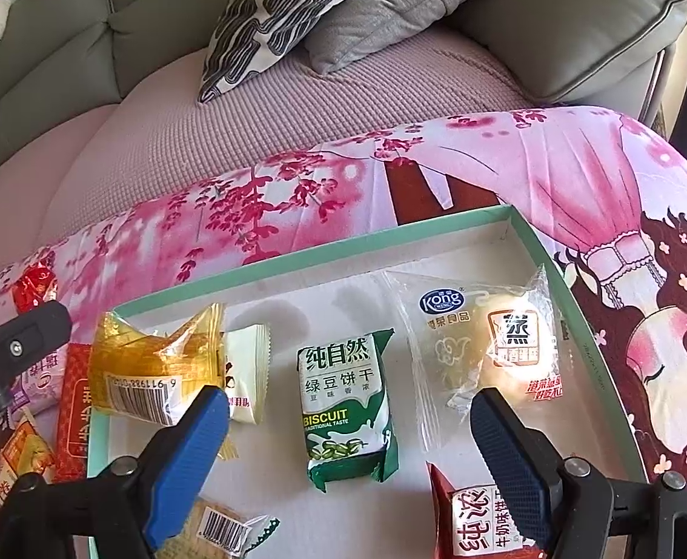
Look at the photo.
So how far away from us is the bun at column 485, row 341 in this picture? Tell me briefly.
146 mm, roughly.
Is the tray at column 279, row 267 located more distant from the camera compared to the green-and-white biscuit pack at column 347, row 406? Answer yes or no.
Yes
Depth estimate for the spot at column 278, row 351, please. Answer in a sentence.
The camera is 223 mm from the spot at column 278, row 351.
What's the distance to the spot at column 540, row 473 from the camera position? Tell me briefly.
67 mm or so.
